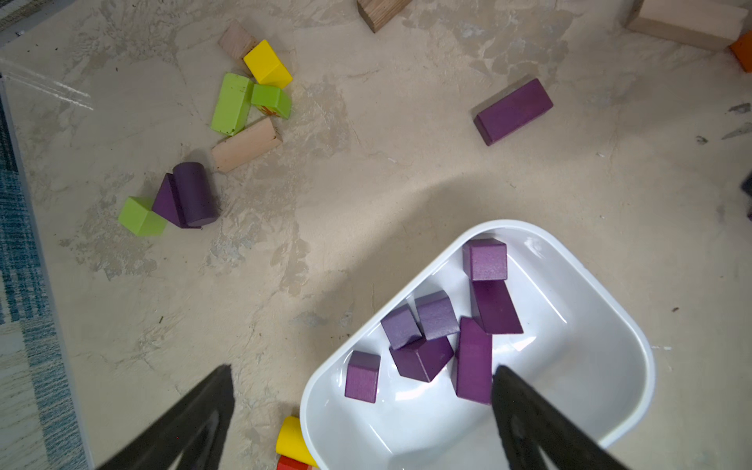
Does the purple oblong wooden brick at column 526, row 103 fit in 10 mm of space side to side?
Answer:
No
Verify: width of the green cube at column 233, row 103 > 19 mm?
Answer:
Yes
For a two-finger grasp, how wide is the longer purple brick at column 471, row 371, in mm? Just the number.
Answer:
31
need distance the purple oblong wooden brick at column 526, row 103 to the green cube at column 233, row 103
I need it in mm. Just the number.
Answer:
287
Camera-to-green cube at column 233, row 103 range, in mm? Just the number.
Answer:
279
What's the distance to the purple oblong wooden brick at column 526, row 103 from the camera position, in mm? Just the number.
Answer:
235
